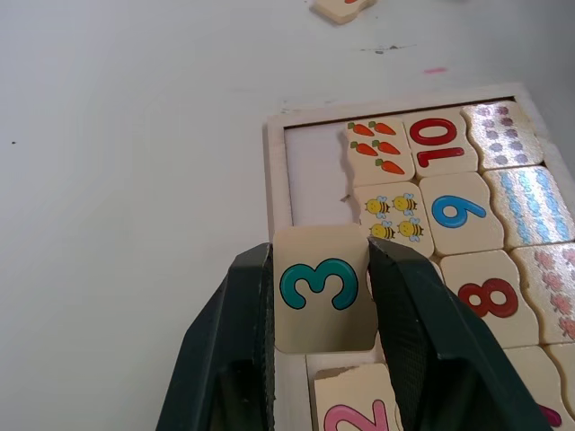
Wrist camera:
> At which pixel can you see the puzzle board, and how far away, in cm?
276,157, 17 centimeters
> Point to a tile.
323,297
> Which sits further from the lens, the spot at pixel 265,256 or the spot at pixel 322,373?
The spot at pixel 322,373
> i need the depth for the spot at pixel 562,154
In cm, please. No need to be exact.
16 centimeters
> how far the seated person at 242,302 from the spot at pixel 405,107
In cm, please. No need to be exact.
The camera can't see the seated person from here.
